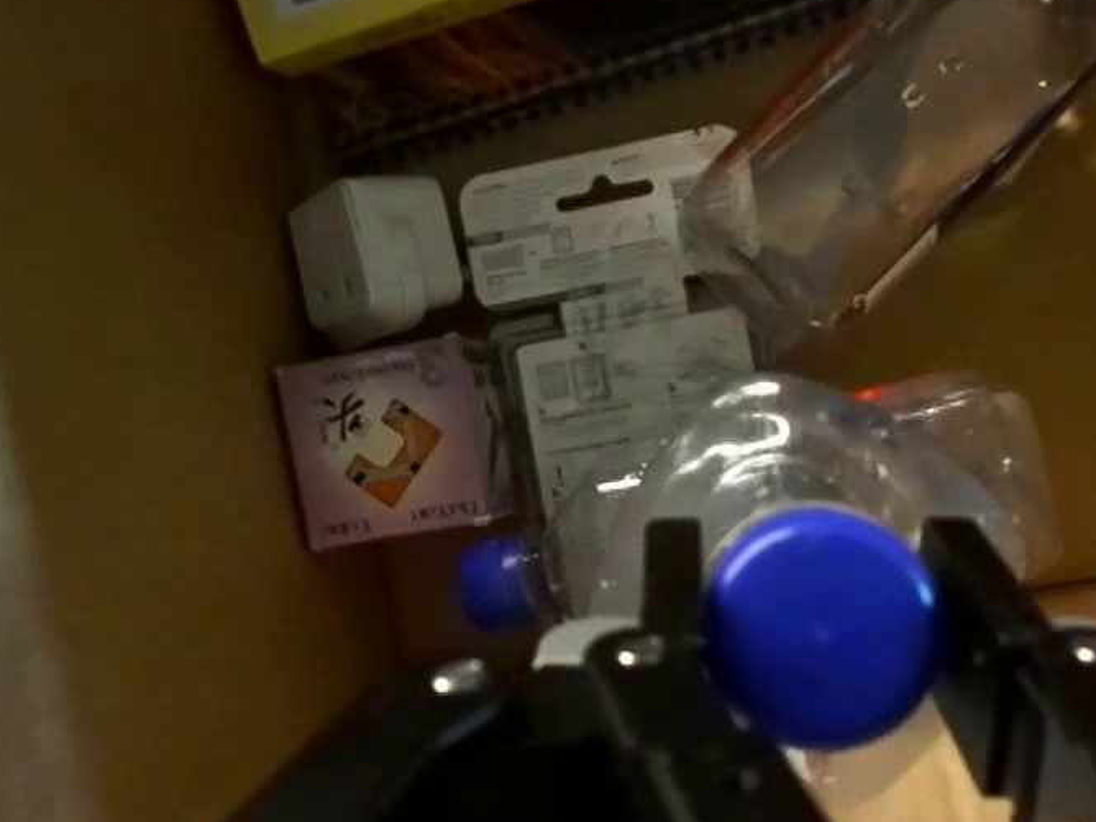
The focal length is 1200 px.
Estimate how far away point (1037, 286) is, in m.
0.406
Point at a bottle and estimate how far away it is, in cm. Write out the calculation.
Location: (924, 104)
Opposite edges: (840, 36), (992, 186)
Apparent size = √((992 - 840)² + (186 - 36)²) = 214 px
Physical size ≈ 6.8 cm
Distance from the camera = focal length × physical size / apparent size = 1200 × 6.8 / 214 = 38.1 cm
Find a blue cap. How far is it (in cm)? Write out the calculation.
Location: (822, 637)
Opposite edges: (821, 507), (821, 748)
Apparent size = 748 - 507 = 241 px
Physical size ≈ 2.9 cm
Distance from the camera = focal length × physical size / apparent size = 1200 × 2.9 / 241 = 14.4 cm
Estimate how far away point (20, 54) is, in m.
0.289
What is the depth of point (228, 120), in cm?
39.9
